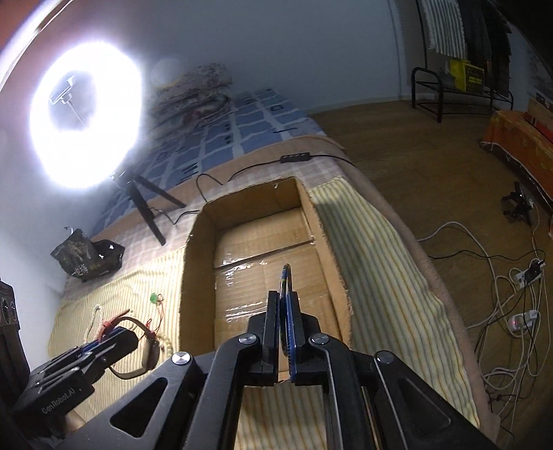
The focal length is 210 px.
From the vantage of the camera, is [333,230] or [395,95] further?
[395,95]

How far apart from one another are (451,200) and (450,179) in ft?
0.51

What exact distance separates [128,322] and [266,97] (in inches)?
48.18

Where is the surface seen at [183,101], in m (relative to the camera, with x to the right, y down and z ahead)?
(-0.472, -0.694, 0.815)

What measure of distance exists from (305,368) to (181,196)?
20.98 inches

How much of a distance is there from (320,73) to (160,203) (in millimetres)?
1498

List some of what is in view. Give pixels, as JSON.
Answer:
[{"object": "blue bangle", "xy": [285, 277]}, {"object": "ring light", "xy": [86, 128]}]

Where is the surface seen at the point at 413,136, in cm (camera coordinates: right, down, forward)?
(81.4, -63.0, 98.1)

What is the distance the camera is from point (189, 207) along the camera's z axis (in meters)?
0.46

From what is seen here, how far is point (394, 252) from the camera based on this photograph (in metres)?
0.25

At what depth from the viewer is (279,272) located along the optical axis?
283 millimetres

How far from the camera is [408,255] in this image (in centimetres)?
24.6

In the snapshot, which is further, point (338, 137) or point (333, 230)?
point (338, 137)

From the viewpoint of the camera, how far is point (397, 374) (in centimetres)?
5.0

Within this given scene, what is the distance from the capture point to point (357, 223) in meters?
0.29

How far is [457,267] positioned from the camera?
1.631 feet

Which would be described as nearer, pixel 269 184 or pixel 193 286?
pixel 193 286

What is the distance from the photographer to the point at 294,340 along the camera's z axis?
7.6cm
